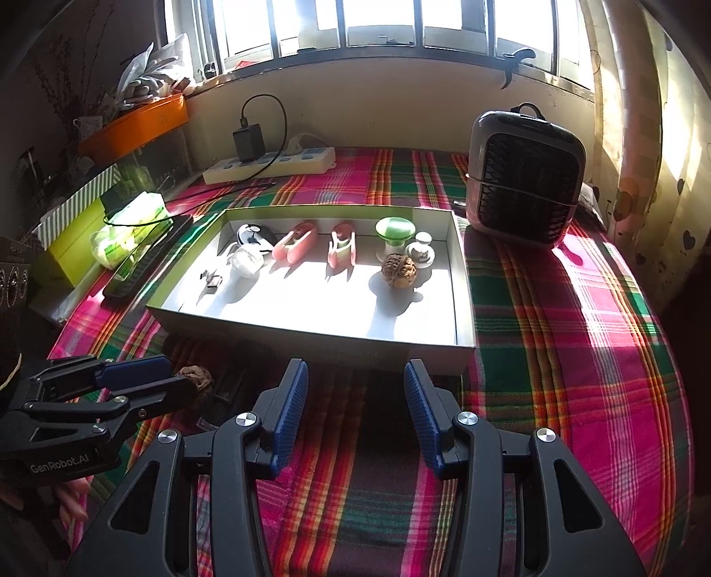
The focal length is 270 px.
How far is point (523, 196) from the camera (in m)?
0.21
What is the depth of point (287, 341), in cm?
16.2
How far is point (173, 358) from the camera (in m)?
0.19
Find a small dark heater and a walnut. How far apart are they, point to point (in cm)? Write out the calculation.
Small dark heater: at (527, 165), depth ≈ 18.7 cm
Walnut: at (398, 269), depth ≈ 20.3 cm
Gap across the image ≈ 15.6 cm
Depth gap = 20.3 - 18.7 = 1.6 cm
Total distance = sqrt(gap across the image^2 + depth gap^2) = sqrt(15.6^2 + 1.6^2) = 15.7 cm
